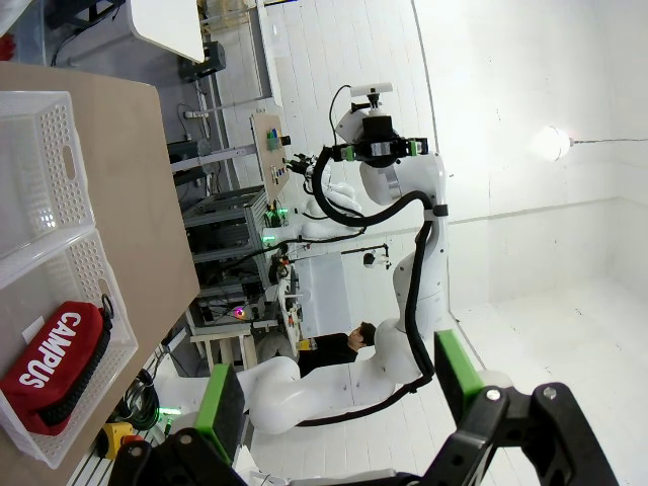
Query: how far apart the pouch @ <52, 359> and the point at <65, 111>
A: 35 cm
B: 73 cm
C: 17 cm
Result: A
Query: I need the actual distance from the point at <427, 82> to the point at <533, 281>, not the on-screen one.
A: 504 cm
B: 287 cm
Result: B
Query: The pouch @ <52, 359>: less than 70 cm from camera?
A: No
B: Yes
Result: B
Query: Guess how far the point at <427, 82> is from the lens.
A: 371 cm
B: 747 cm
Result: A
